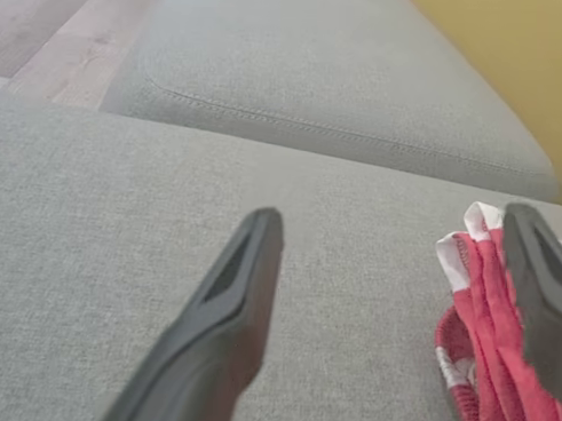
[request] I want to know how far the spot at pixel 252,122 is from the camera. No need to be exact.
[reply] 597 mm
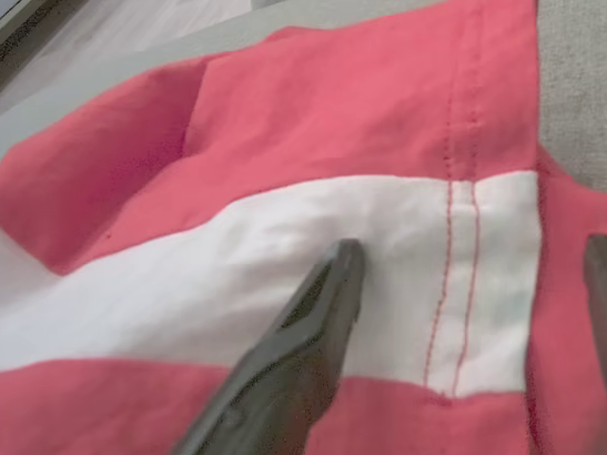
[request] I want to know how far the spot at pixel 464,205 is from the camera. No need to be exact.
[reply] 105 mm
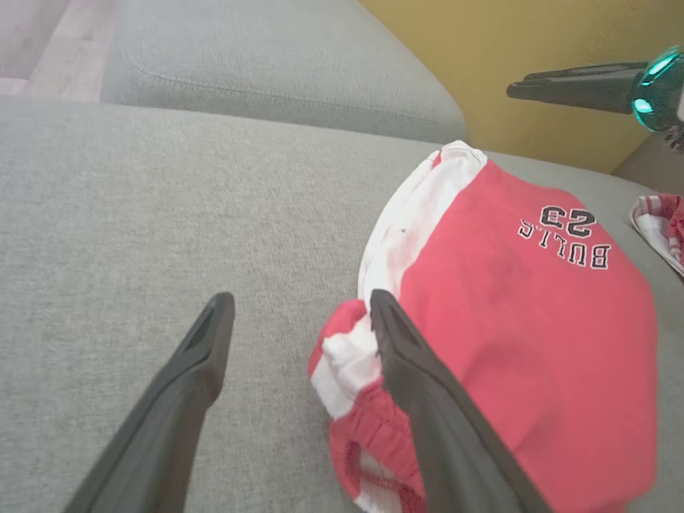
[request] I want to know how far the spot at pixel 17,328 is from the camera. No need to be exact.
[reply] 126 mm
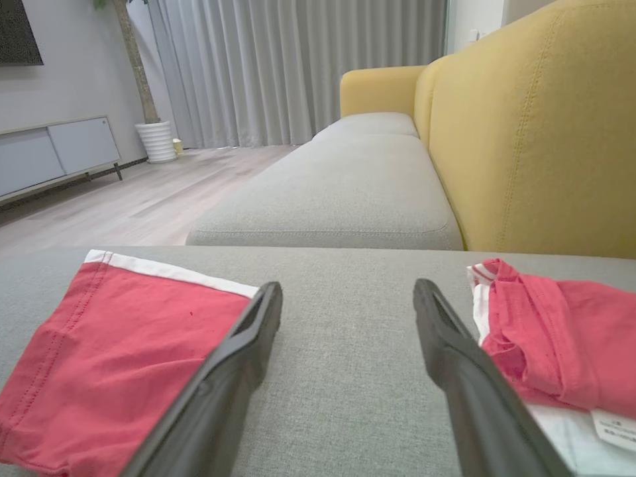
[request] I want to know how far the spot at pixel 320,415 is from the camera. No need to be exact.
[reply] 200 mm
